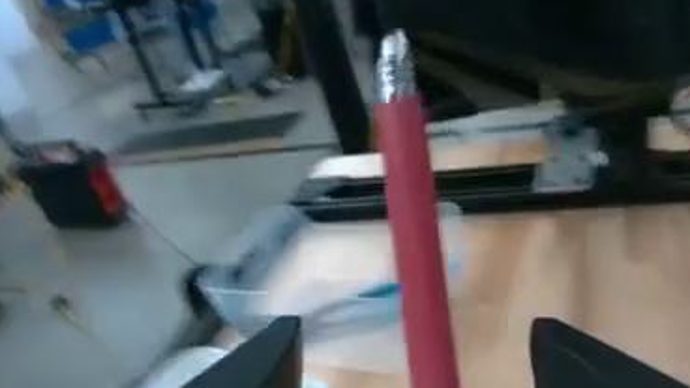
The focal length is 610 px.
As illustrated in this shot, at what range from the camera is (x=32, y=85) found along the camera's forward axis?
5.350 meters

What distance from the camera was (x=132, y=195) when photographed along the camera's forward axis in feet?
11.059

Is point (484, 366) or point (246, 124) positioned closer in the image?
point (484, 366)

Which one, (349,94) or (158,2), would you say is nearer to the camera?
(349,94)

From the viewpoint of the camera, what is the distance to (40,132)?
490.1cm

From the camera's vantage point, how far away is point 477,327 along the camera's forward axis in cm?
49.0

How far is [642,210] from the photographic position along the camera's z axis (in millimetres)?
569

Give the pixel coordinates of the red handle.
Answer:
(419, 276)

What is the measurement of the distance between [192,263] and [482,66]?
8.137ft

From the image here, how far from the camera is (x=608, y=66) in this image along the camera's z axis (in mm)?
160

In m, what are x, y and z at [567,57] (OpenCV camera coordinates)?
(0.057, -0.035, 0.157)

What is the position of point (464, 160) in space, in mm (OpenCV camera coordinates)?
(147, -40, 747)

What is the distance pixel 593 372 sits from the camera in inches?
3.12

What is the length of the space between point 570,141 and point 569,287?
0.244 metres

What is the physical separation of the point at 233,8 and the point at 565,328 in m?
5.515

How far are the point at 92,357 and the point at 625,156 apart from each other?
2019mm

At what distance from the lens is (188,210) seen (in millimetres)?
3017

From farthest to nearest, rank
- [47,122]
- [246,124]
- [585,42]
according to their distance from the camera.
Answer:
[47,122]
[246,124]
[585,42]
